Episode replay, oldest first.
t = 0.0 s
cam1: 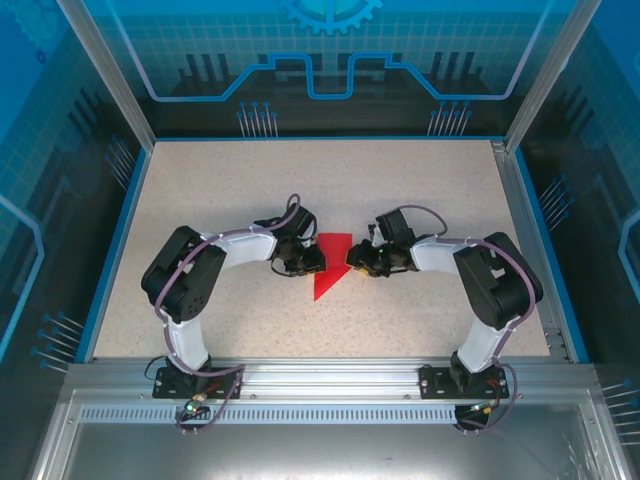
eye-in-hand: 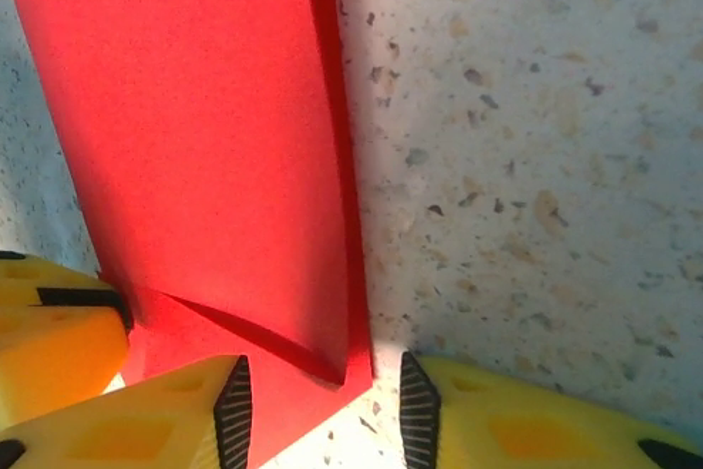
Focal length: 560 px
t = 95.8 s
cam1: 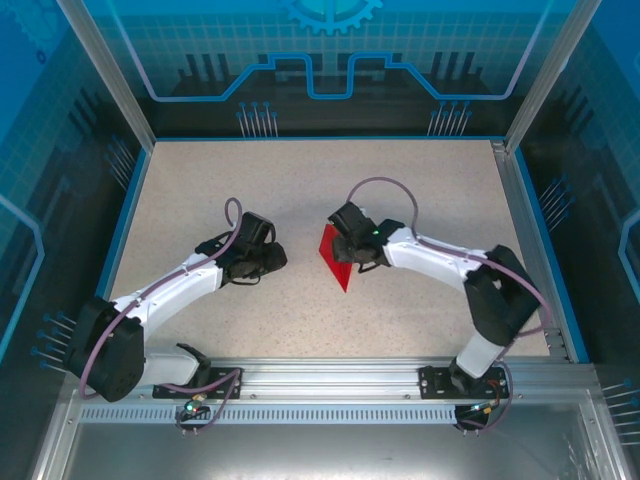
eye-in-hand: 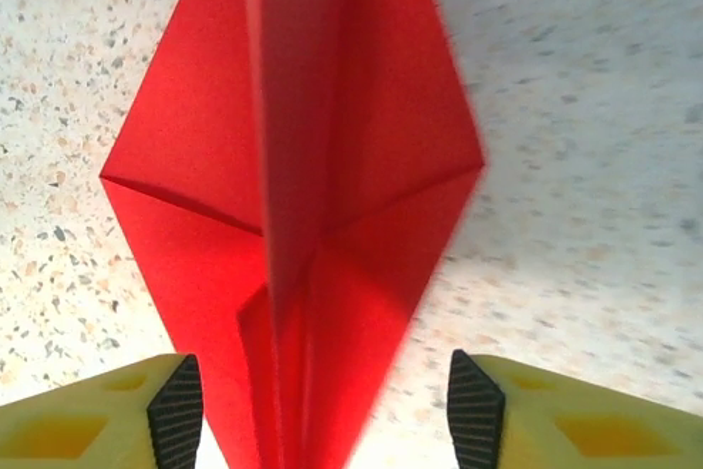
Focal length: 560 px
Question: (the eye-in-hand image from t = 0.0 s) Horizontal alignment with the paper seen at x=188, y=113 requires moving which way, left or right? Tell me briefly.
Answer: With respect to the fingers, the paper seen at x=188, y=113 is located on the left.

